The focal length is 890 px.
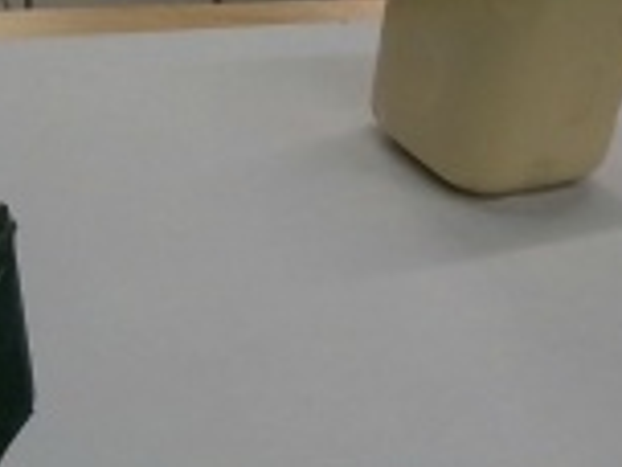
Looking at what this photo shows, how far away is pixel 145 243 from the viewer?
11.61 inches

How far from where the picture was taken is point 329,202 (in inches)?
13.13

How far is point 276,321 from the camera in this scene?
267 mm

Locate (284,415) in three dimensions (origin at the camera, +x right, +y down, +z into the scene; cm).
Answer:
(-0.6, 4.7, 23.3)

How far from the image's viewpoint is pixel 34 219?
0.982ft

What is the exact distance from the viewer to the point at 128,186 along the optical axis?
1.066 feet

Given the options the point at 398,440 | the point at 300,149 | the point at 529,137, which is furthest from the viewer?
the point at 300,149

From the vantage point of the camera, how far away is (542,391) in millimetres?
253

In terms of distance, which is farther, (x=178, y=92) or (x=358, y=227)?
(x=178, y=92)

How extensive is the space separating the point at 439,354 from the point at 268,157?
0.422ft

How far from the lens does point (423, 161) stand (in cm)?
35.3

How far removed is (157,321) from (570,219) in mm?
174

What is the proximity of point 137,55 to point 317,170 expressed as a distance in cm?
13.4

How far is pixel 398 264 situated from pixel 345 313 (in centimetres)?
3.7

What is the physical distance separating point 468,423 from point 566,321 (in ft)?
0.22

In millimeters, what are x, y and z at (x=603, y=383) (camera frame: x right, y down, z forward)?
(88, 45, 260)

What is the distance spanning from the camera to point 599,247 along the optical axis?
32.8 centimetres

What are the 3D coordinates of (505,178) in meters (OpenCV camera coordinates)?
(0.076, -0.021, 0.339)

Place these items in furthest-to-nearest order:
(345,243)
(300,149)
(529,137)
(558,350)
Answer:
(300,149)
(529,137)
(345,243)
(558,350)

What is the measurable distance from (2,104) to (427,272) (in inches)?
7.47

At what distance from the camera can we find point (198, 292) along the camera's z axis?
0.901ft

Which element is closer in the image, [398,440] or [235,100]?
[398,440]

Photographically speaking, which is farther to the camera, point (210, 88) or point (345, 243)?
point (210, 88)
